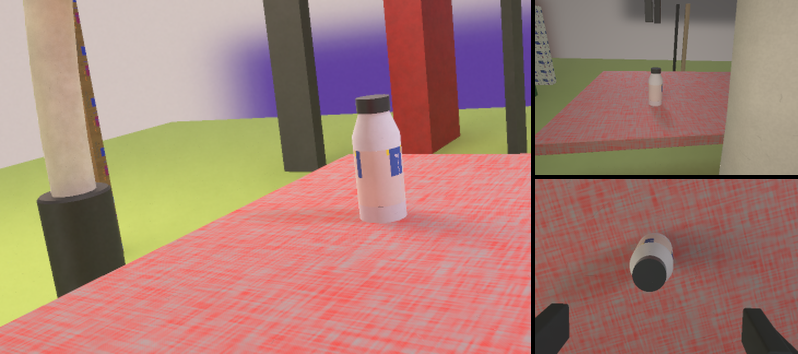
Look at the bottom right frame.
How big is the sideways gap from the hand to the bottle at column 651, row 262, and which way? Reply in plain English.
Answer:
For the fingers to line up with the bottle at column 651, row 262, the hand should shift 1.2 cm left.
After going 16 cm forward, am I still short of the bottle at column 651, row 262? Answer yes or no.
Answer:
no
If I want the jaws centered on the bottle at column 651, row 262 vertically in the wrist view, how far up or down do I go? Reply in plain English.
Answer:
In the wrist view, the vertical jog that puts the tool tip in line with the bottle at column 651, row 262 is 0.4 cm up.
